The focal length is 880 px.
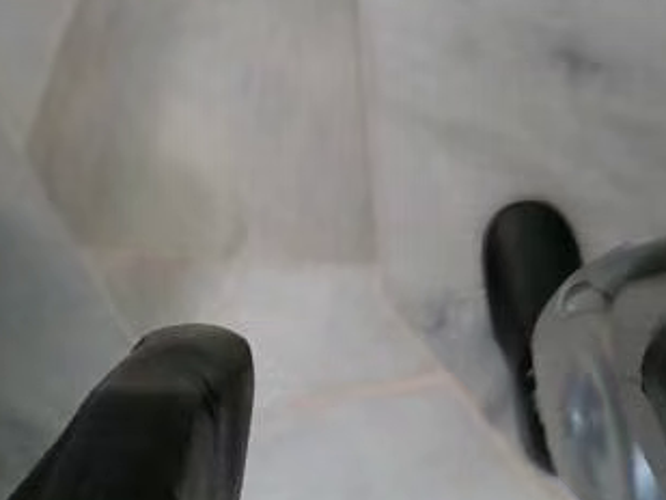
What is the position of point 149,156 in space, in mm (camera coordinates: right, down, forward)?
(-131, -67, 645)

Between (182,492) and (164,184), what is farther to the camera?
(164,184)

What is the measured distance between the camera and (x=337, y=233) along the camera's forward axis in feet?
2.049

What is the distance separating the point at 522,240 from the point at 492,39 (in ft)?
0.465

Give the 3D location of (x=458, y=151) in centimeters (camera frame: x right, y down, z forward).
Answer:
(8.8, -6.9, 61.3)

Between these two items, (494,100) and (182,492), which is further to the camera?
(494,100)

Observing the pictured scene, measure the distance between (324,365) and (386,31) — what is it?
0.240 m

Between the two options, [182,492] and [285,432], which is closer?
[182,492]

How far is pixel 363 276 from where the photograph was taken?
0.621 meters

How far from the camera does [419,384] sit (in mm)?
614

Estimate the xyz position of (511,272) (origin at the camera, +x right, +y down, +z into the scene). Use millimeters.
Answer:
(123, 15, 593)

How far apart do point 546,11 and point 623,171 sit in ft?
0.403

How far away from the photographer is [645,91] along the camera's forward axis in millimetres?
597

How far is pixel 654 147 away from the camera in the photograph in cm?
59.7

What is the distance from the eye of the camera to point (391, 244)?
0.619 metres

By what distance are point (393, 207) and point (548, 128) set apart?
121 millimetres

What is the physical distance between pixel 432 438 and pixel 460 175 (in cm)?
18.7

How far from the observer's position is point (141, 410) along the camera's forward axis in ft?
0.243

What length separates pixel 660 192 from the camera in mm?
596

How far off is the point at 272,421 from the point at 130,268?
0.152 m

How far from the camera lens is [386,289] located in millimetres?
619
